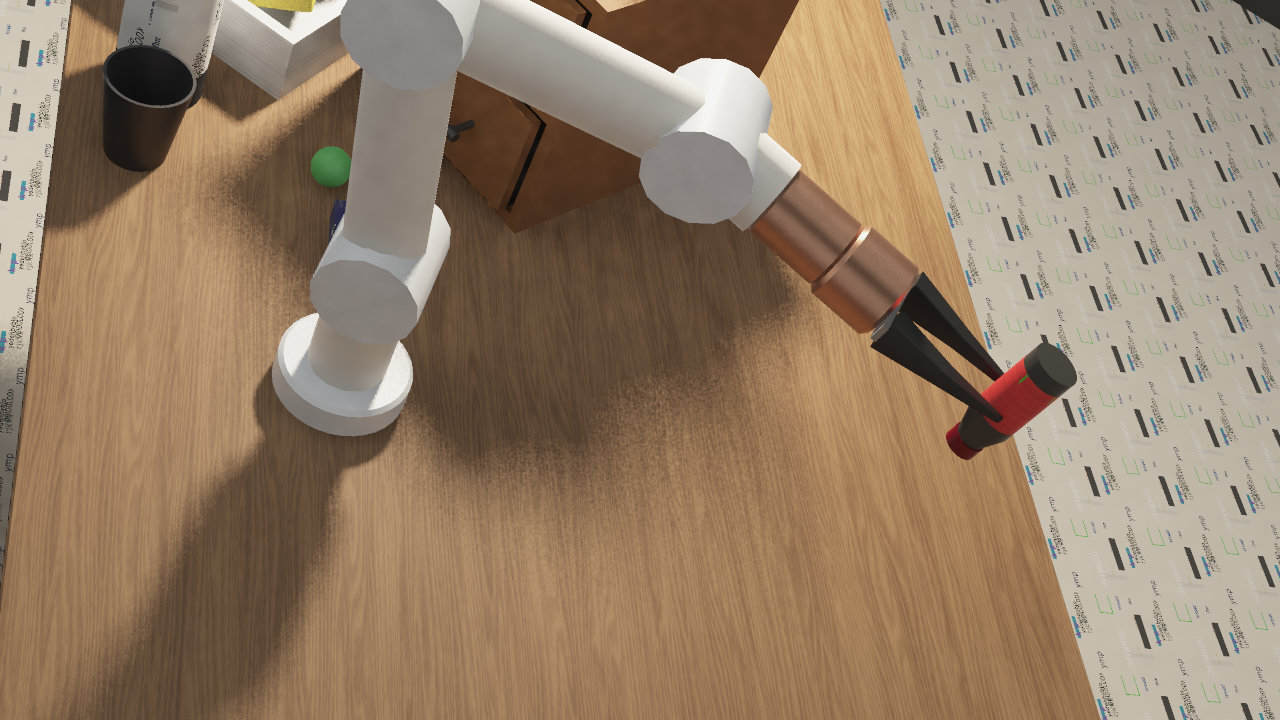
Input: From the camera, how far is the bottle at x=1014, y=400?
[a] 151 centimetres
[b] 246 centimetres
[c] 403 centimetres
[d] 92 centimetres
Output: a
Input: Where along the depth axis is the point at x=582, y=205, counting from the camera?
[a] 194 centimetres
[b] 405 centimetres
[c] 846 centimetres
[d] 1764 centimetres
Output: a
Input: From the camera, how far is the point at x=143, y=60?
[a] 91 centimetres
[b] 334 centimetres
[c] 175 centimetres
[d] 640 centimetres
Output: c
Input: For the log: distance between the ball at x=331, y=166 and the bottle at x=1014, y=400?
[a] 125 centimetres
[b] 40 centimetres
[c] 70 centimetres
Output: c
Input: Less than 90 centimetres from the camera: is that where the cup at x=136, y=123 is?
[a] No
[b] Yes
Output: a
